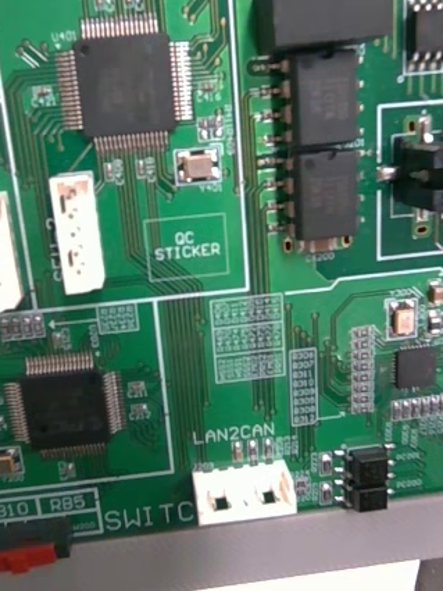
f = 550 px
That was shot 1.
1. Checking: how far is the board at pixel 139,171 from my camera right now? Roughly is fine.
59 mm
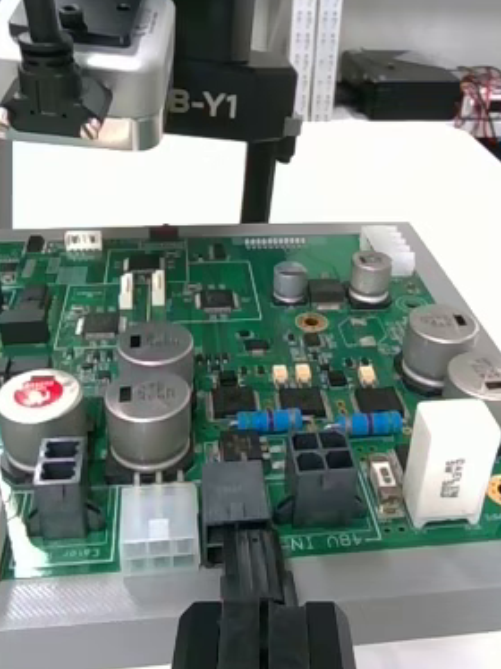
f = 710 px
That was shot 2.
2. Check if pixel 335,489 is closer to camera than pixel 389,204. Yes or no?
yes
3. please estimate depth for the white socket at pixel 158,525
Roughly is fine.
130 mm
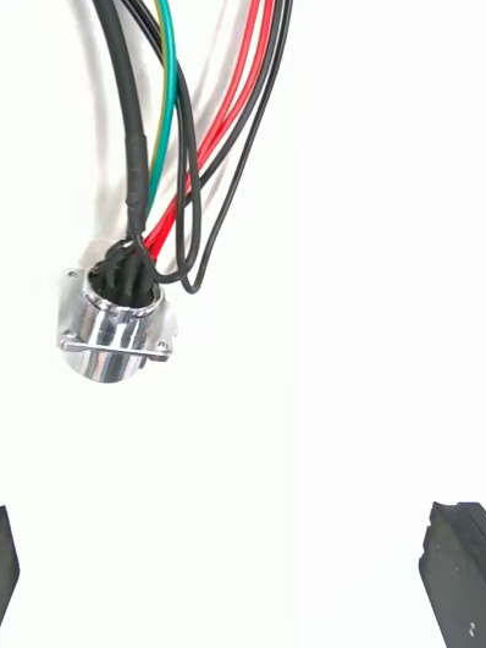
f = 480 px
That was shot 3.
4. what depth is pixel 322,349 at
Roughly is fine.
180 mm
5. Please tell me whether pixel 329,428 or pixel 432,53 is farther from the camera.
pixel 329,428
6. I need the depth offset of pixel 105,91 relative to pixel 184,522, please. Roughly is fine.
-63 mm
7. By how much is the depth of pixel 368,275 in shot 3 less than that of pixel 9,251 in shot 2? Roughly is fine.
63 mm
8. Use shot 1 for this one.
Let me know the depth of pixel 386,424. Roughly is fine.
74 mm
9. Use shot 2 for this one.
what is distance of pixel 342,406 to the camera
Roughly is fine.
171 mm
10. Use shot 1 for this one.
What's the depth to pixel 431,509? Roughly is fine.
79 mm
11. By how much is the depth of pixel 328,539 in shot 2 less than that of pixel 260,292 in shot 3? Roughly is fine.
31 mm
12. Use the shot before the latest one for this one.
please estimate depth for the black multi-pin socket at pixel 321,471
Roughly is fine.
134 mm
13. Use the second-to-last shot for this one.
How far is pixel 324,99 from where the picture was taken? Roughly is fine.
2366 mm
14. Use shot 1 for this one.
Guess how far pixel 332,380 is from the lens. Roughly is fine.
71 mm
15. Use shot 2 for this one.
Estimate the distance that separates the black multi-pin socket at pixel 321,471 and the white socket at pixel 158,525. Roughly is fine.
32 mm
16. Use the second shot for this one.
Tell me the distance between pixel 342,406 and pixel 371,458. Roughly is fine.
19 mm
